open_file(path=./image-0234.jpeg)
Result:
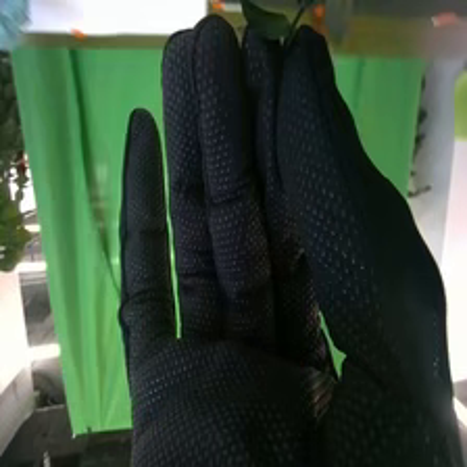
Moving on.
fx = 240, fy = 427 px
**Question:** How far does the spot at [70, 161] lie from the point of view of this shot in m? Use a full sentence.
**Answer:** In this image, the depth of the spot at [70, 161] is roughly 1.17 m.

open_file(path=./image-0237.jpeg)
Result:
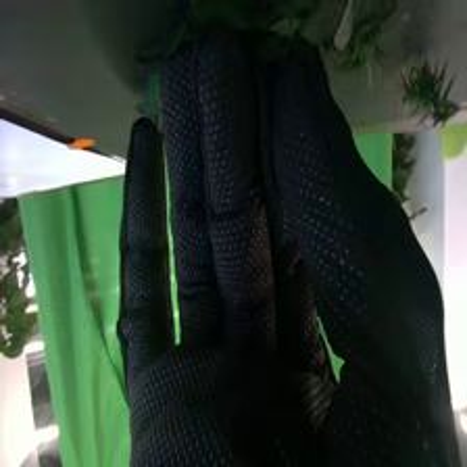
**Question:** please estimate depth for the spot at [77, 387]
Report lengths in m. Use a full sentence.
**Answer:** Along the camera's viewing axis, the spot at [77, 387] is 1.28 m out.

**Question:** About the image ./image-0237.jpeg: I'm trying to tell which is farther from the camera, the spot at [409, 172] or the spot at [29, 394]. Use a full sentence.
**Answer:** Depth comparison of the spot at [409, 172] and the spot at [29, 394]: the farther is the spot at [29, 394].

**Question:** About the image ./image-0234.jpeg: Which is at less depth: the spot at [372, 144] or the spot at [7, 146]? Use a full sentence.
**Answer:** Of the spot at [372, 144] and the spot at [7, 146], nearest the camera position is the spot at [372, 144].

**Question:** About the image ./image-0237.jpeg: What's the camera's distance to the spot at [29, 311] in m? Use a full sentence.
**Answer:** The camera is separated from the spot at [29, 311] by 2.51 m.

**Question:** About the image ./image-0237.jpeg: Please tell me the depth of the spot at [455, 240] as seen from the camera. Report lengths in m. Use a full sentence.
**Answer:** Along the camera's viewing axis, the spot at [455, 240] is 2.56 m out.

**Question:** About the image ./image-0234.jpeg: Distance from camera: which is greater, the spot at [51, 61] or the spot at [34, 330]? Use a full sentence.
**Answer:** Depth comparison of the spot at [51, 61] and the spot at [34, 330]: the farther is the spot at [34, 330].

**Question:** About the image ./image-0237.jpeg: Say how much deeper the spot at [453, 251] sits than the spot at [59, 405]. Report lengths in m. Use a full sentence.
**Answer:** Relative to the spot at [59, 405], the spot at [453, 251] is further back by 1.28 m.

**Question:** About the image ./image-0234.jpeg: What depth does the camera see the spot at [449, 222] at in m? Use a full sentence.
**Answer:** From the lens, the spot at [449, 222] is about 2.57 m away.

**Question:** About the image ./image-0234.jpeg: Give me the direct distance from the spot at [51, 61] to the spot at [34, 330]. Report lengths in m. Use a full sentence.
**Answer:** The distance of the spot at [51, 61] from the spot at [34, 330] is about 3.30 m.

